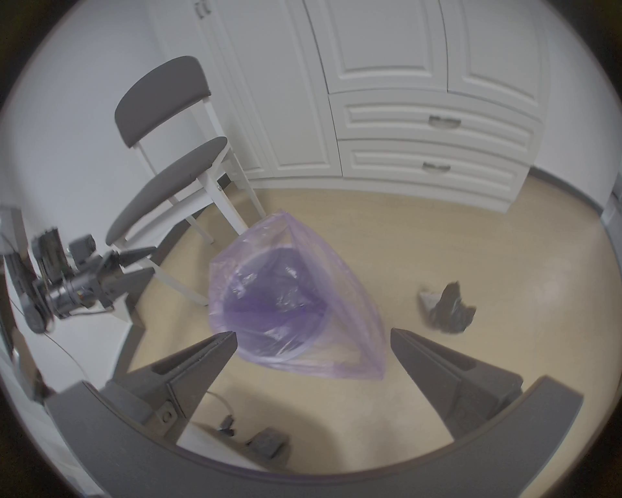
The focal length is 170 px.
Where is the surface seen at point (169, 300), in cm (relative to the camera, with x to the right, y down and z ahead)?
(-71.6, 25.7, 66.9)

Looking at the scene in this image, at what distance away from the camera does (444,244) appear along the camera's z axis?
50.1 centimetres

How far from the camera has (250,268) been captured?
1.194 ft

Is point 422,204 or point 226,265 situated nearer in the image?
point 226,265

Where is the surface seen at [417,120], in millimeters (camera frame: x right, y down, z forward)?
(355, -432, 419)

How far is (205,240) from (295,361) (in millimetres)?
835

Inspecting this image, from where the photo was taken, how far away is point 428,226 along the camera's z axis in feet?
1.848

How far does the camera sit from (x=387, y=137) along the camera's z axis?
0.517 meters

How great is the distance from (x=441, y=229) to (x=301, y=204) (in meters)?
0.634

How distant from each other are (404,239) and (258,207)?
0.659 metres

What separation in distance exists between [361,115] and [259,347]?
727mm

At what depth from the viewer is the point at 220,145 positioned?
38.2cm

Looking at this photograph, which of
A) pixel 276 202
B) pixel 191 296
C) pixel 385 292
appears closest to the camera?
pixel 385 292

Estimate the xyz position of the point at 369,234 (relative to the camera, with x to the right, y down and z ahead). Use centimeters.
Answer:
(21.9, -5.6, 61.4)

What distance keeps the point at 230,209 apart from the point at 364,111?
1.807ft

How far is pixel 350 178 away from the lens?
75.0 centimetres

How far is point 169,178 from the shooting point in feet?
0.960

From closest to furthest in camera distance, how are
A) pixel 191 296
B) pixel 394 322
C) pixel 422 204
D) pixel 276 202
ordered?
pixel 394 322
pixel 191 296
pixel 422 204
pixel 276 202

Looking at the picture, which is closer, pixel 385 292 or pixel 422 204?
pixel 385 292

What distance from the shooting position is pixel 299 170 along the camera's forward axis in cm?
81.0

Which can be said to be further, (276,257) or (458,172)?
(458,172)

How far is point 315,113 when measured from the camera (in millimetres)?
543

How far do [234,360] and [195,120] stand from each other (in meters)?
1.219
